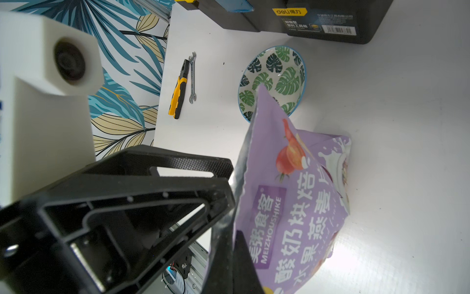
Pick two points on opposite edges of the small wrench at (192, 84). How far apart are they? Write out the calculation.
Physical span ≈ 14.2 cm
Edge pixels: (192, 54), (192, 103)
Span in the image = 103 − 54 = 49 px
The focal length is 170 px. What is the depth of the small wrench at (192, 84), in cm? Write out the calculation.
Distance = focal length × physical span / span in the image = 170 × 14.2 / 49 = 49.3 cm
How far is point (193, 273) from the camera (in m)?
0.436
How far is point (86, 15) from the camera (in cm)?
53.1
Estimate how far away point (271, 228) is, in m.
0.096
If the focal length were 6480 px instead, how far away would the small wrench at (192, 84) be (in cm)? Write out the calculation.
Distance = focal length × physical span / span in the image = 6480 × 14.2 / 49 = 1877.9 cm
